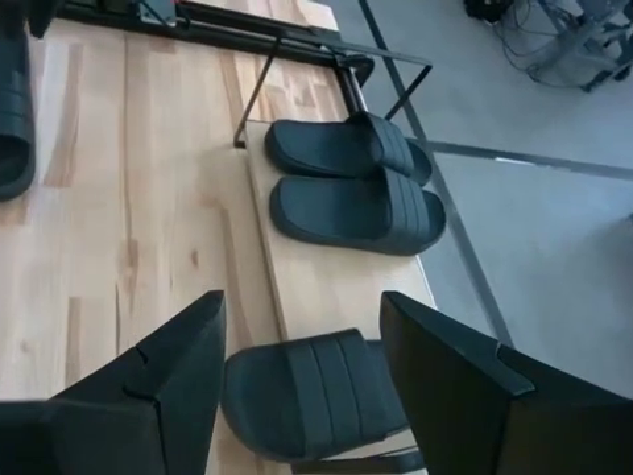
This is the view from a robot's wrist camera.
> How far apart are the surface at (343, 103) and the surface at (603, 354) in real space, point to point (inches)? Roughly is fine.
76 in
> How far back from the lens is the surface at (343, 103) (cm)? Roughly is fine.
71 cm
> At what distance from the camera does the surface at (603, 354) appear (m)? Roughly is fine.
2.02 m
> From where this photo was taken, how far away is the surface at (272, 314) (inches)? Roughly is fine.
19 in
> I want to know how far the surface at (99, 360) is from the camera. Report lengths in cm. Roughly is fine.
38 cm
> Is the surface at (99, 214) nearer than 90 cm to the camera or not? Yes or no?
Yes
